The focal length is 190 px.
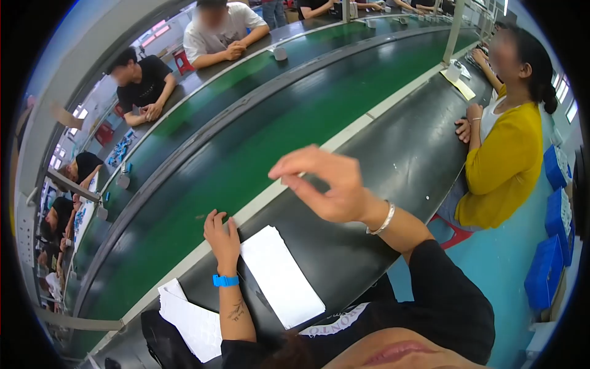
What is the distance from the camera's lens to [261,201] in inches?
17.71

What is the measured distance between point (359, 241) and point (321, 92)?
0.469 meters

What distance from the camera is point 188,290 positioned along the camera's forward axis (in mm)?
388

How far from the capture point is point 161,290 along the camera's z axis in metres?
0.387

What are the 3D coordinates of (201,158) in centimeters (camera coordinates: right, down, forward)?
(-32.0, -10.9, 55.7)

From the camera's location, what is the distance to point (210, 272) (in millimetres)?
395

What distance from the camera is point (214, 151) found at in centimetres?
55.7

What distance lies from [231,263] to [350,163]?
32.7cm

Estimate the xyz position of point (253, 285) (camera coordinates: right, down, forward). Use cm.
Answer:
(-10.6, 21.6, 39.1)

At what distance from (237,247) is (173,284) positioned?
0.248 m

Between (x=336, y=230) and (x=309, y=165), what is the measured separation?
26.8 centimetres

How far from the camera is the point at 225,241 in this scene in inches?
14.94

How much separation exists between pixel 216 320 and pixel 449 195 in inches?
33.33

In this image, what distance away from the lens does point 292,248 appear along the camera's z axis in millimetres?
404

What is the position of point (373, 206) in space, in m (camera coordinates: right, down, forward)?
(0.096, 0.020, 0.232)

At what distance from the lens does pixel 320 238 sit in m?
0.397

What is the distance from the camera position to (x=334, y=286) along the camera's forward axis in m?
0.368
